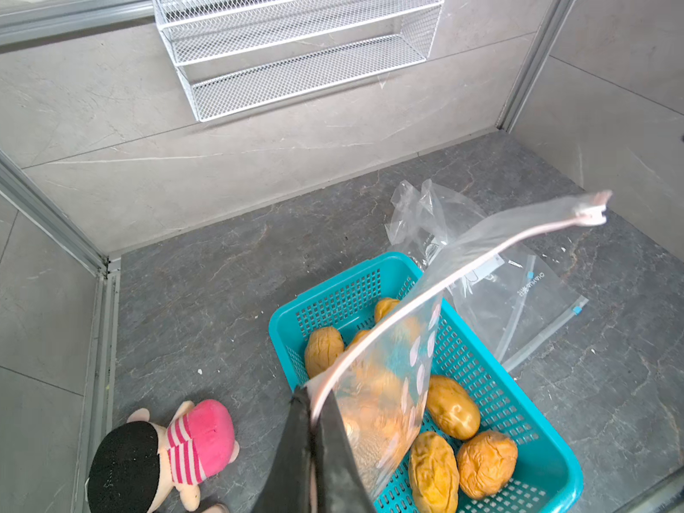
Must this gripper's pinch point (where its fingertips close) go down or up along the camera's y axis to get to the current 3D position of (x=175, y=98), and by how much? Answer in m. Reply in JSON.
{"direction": "up", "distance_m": 0.323}

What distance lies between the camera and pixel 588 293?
603 millimetres

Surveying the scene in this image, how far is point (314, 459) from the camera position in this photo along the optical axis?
7.1 centimetres

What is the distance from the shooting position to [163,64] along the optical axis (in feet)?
1.487

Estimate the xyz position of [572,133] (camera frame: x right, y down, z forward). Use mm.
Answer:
(584, -296, 783)

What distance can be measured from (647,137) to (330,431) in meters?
0.924

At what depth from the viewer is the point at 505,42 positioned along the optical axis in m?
0.717

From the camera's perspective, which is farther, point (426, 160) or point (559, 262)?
point (426, 160)

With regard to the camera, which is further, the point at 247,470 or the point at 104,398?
the point at 104,398

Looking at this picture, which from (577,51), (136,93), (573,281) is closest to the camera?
(136,93)

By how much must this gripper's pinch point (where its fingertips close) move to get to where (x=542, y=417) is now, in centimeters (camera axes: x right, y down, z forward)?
(25.0, 13.5, 28.6)

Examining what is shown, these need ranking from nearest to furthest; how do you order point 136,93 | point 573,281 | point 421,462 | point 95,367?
point 421,462 < point 136,93 < point 95,367 < point 573,281

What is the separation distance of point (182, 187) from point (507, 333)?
0.720 m

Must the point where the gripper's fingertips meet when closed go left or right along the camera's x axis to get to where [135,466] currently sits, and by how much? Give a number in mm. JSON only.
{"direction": "left", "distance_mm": 262}

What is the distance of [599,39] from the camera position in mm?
675

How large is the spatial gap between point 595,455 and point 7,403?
84.2 centimetres

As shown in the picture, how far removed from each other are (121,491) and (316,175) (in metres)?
0.669

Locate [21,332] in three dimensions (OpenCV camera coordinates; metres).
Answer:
(-0.515, 0.115, 0.416)

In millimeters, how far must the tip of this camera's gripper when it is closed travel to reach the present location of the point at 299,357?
411

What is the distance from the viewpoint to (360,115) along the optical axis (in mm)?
688

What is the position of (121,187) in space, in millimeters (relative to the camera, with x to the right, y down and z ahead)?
(-473, -138, 566)

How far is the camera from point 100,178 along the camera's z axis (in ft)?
1.757

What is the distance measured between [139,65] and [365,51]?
0.403m

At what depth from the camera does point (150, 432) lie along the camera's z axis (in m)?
0.385

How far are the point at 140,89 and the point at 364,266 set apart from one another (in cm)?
48.9

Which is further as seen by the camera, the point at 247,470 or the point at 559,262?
the point at 559,262

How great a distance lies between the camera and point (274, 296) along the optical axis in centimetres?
57.9
